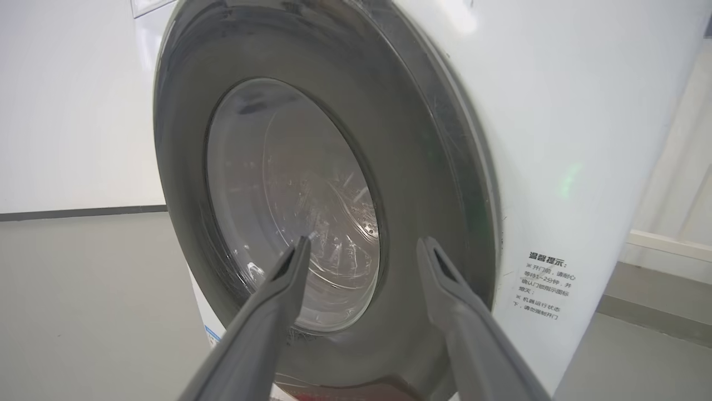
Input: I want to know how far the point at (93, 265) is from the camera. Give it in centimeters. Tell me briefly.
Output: Somewhere near 114.3 centimeters.
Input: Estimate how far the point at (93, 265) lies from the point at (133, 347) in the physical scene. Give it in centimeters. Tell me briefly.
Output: My estimate is 62.6 centimeters.
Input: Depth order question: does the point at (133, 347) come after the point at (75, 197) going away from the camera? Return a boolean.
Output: false
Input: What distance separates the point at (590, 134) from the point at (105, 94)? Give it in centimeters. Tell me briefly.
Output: approx 184.8 centimeters
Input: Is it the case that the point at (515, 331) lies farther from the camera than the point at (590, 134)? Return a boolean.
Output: true
